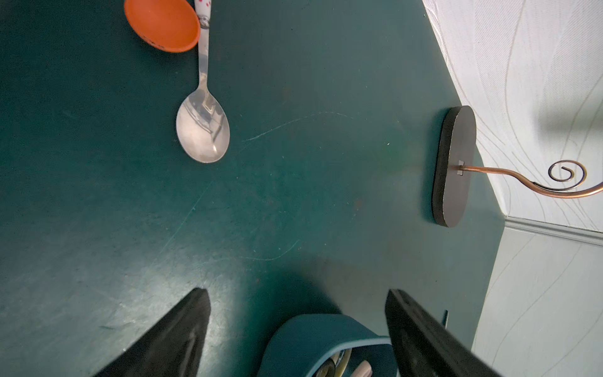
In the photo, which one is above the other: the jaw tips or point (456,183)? Point (456,183).
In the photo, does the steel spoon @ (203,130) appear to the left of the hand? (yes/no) Yes.
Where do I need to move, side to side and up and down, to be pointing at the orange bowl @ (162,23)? Left 8.6 centimeters / up 11.3 centimeters.
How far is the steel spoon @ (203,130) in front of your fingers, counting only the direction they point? 8.2 centimeters.
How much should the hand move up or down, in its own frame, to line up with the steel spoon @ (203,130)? Up 5.3 centimeters.
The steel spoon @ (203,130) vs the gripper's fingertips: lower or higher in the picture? Higher.
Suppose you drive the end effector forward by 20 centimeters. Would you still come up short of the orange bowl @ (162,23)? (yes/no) No.
